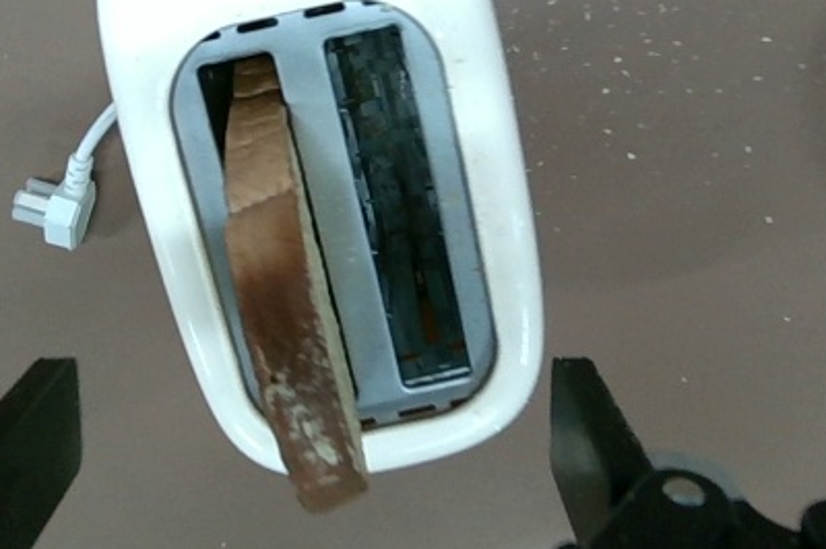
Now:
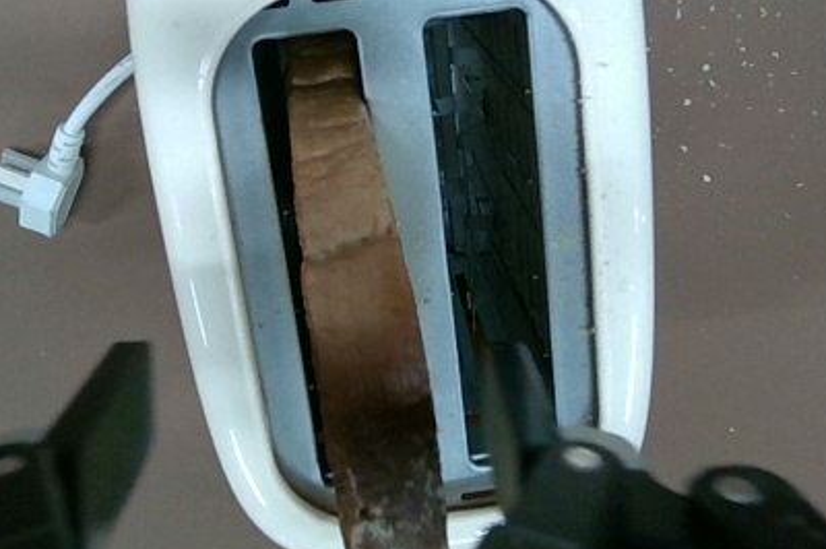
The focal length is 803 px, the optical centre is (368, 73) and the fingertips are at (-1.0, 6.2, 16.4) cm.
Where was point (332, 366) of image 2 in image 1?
[242, 278]
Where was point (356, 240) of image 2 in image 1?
[265, 198]
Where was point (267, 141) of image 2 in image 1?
[215, 141]
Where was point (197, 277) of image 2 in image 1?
[172, 250]
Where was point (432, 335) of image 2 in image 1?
[359, 283]
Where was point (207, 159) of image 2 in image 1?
[171, 158]
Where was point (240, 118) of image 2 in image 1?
[194, 125]
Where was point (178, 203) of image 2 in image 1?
[152, 194]
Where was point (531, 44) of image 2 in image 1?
[406, 50]
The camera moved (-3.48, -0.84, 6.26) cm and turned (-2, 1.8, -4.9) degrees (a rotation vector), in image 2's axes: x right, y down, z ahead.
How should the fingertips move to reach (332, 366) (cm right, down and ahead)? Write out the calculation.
Same point in image 1: (242, 278)
Lens distortion: small
Without the rotation = (242, 278) rotated by (2, -1.8, 4.9) degrees = (201, 237)
Shift in x = 201 - 332 = -131 px
Pixels from centre = 201 - 368 = -167 px
Depth = (focal length * move right - pixels from centre * move ahead) / shift = (803 * (-3.48) - (-167) * 6.26) / (-131) = (-2794.44 - (-1045.42)) / (-131) = -1749.02 / (-131) = 13.4 cm
Right of the camera = (x - centre x) * depth / focal length = (332 - 368) * 13.4 / 803 = -0.6 cm
Down from the camera = (y - centre y) * depth / focal length = (366 - 73) * 13.4 / 803 = 4.9 cm
Offset = (right, down, depth) - fingertips = (-0.6, 4.9, 13.4) - (-1.0, 6.2, 16.4) = (0.4, -1.3, -3.0) cm
Between the fingers? maybe
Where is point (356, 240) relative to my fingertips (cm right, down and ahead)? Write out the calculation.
Same point in image 1: (265, 198)
Lens distortion: small
Without the rotation = (265, 198) rotated by (2, -1.8, 4.9) degrees = (231, 160)
Shift in x = 231 - 356 = -125 px
Pixels from centre = 231 - 368 = -137 px
Depth = (focal length * move right - pixels from centre * move ahead) / shift = (803 * (-3.48) - (-137) * 6.26) / (-125) = (-2794.44 - (-857.62)) / (-125) = -1936.82 / (-125) = 15.5 cm
Right of the camera = (x - centre x) * depth / focal length = (356 - 368) * 15.5 / 803 = -0.2 cm
Down from the camera = (y - centre y) * depth / focal length = (240 - 73) * 15.5 / 803 = 3.2 cm
Offset = (right, down, depth) - fingertips = (-0.2, 3.2, 15.5) - (-1.0, 6.2, 16.4) = (0.8, -3.0, -0.9) cm
Between the fingers? no
